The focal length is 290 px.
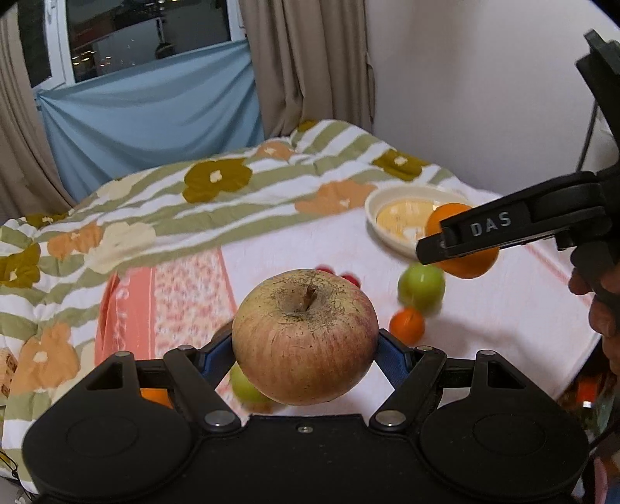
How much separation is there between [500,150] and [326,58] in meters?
0.91

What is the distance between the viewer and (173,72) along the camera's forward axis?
1069 mm

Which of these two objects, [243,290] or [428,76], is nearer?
[243,290]

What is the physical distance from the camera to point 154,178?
1.00 m

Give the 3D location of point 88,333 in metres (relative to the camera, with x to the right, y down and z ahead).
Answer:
(-0.522, 0.153, 0.542)

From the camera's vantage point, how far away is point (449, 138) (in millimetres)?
1049

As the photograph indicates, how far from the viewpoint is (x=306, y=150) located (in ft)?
3.92

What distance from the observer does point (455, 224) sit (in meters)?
0.12

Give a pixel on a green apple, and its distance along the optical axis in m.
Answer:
(421, 285), 0.280 m

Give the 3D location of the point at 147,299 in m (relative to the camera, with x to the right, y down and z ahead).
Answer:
(-0.211, 0.039, 0.346)

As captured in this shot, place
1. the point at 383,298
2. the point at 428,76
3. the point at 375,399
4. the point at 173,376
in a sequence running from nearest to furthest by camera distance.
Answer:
the point at 173,376 → the point at 375,399 → the point at 383,298 → the point at 428,76

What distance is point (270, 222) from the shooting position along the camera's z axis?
768 millimetres

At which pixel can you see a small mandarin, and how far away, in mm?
[407,325], 262 mm

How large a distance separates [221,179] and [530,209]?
96.7cm

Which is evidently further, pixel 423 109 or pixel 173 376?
pixel 423 109

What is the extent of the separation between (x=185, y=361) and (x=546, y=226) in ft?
0.47

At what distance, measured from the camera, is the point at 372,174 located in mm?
913

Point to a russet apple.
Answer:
[305,336]

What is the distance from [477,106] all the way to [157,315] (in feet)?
3.97

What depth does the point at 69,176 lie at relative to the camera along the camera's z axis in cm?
108.1
